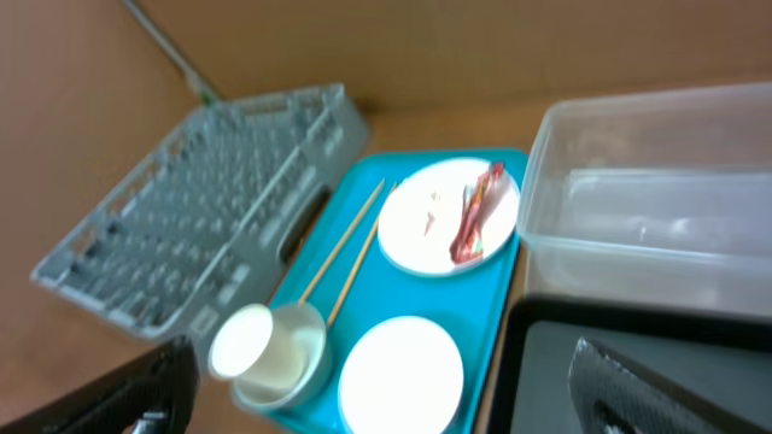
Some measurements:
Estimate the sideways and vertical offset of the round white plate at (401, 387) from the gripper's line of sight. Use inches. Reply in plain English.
Move 0.7 in to the right and 9.6 in down.
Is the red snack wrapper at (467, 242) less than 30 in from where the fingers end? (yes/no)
Yes
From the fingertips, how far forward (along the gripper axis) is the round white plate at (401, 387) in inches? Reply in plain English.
Estimated 8.2 in.
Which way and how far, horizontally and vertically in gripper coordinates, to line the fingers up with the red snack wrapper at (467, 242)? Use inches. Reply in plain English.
Aligning the claw with the red snack wrapper at (467, 242) in gripper coordinates takes 3.9 in to the right and 6.1 in down.
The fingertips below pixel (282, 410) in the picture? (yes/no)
No.
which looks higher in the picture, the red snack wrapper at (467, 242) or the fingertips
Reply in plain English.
The red snack wrapper at (467, 242) is higher in the picture.
